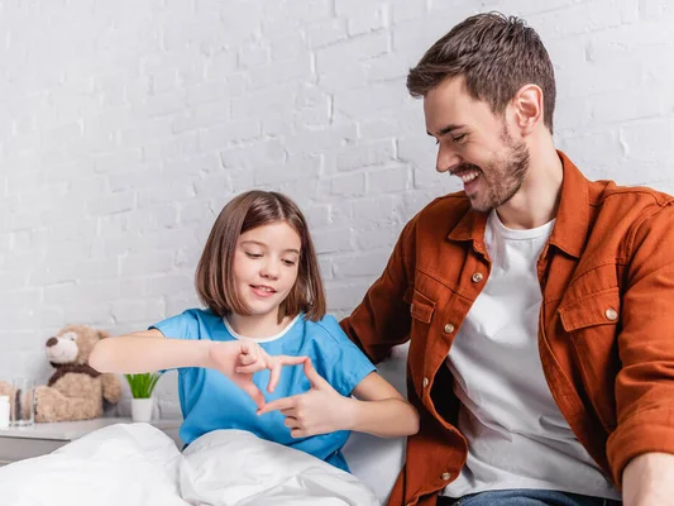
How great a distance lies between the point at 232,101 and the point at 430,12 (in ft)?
2.52

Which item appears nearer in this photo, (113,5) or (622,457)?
(622,457)

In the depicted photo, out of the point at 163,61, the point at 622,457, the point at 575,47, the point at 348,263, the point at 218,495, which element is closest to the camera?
the point at 622,457

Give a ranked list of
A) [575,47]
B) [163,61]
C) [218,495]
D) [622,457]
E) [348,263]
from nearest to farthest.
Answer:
[622,457] < [218,495] < [575,47] < [348,263] < [163,61]

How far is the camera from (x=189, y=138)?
2.71 meters

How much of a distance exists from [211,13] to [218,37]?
3.6 inches

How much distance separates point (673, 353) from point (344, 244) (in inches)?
48.1

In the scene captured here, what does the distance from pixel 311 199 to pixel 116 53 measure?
1084mm

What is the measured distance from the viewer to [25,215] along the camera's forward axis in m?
3.11

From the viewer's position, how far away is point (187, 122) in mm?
2714

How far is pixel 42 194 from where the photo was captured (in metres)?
3.07

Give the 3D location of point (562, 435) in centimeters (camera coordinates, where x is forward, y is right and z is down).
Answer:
(154, 45, 37)

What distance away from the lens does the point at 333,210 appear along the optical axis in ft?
7.76

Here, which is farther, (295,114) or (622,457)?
(295,114)

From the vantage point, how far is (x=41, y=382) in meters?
3.00

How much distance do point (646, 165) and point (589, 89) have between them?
0.24 m

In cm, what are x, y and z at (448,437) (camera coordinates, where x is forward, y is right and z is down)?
(168, 24, 40)

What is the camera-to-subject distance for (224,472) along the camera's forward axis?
147 centimetres

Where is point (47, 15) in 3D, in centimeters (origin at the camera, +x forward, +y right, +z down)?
(312, -118, -97)

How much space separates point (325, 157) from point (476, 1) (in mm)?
638

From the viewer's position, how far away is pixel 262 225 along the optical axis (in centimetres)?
175

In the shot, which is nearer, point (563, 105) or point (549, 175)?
point (549, 175)

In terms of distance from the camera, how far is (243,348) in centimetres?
144
